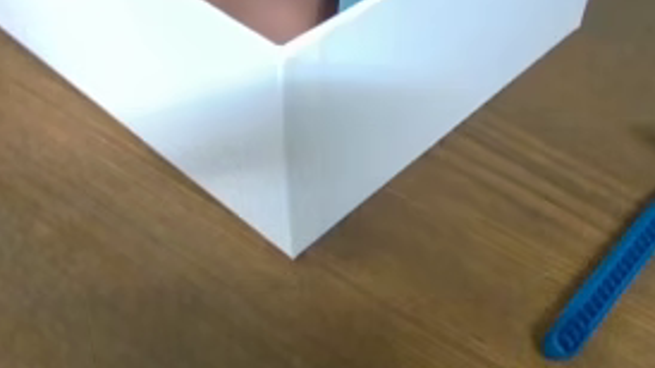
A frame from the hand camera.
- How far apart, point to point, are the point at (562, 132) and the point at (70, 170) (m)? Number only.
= 0.198
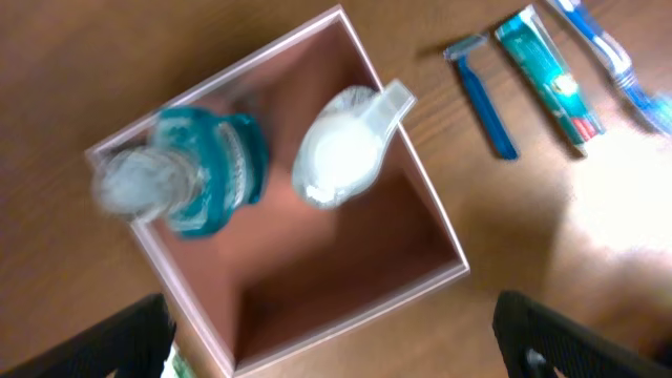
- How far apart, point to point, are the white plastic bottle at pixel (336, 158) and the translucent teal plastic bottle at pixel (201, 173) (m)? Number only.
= 0.077
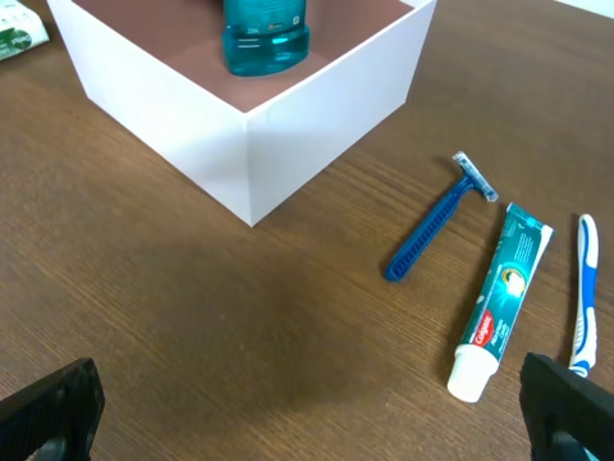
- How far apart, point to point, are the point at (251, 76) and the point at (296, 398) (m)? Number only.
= 0.281
